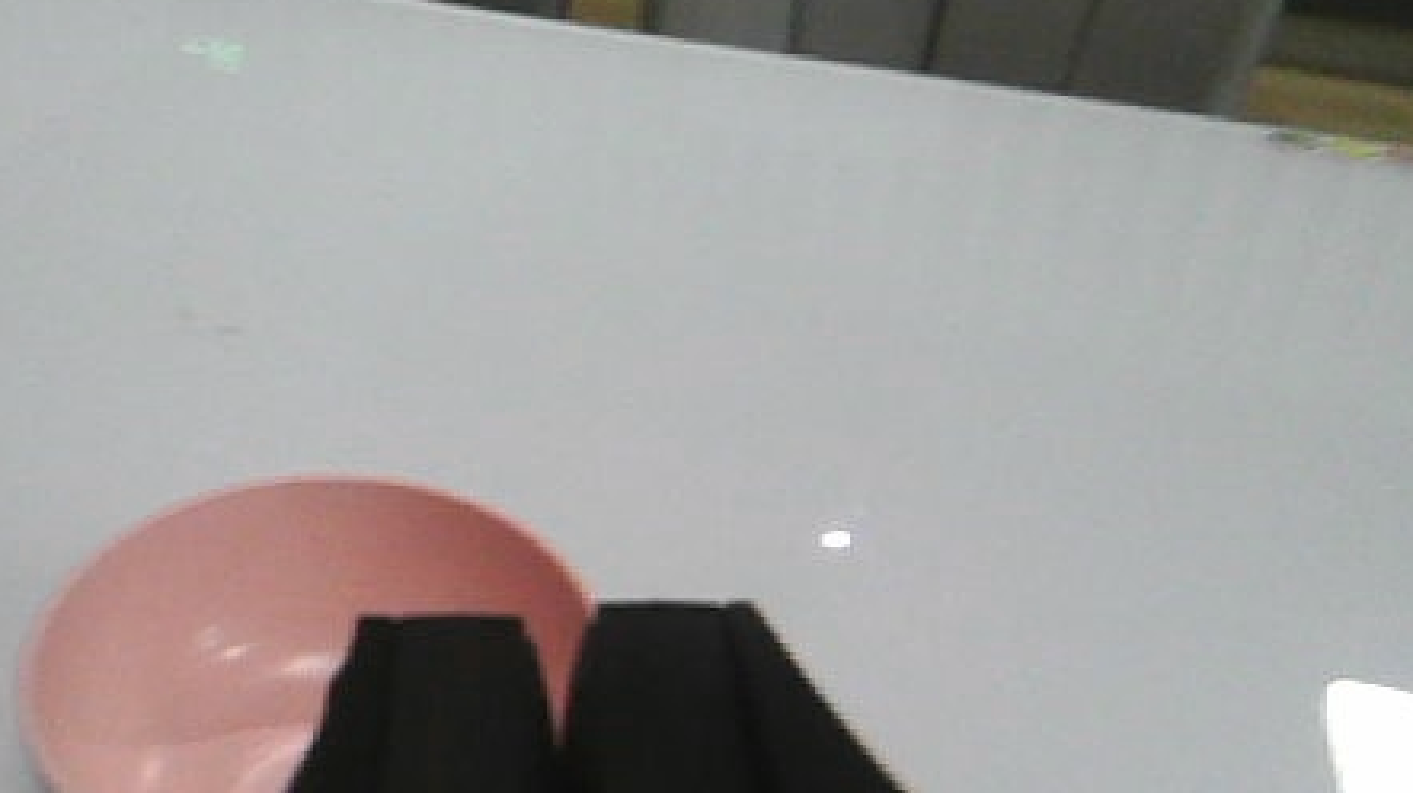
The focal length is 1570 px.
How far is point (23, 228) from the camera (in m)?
0.657
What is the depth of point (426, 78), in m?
0.836
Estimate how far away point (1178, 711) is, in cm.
45.4
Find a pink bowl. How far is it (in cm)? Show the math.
Position in the image: (180, 669)
Endpoints: (44, 770), (525, 531)
Size in pixels = sqrt((525 - 44)^2 + (770 - 531)^2) = 537 px
Actual size ≈ 13.0 cm
Depth = focal length * actual size / size in pixels = 1570 * 13.0 / 537 = 38.0 cm
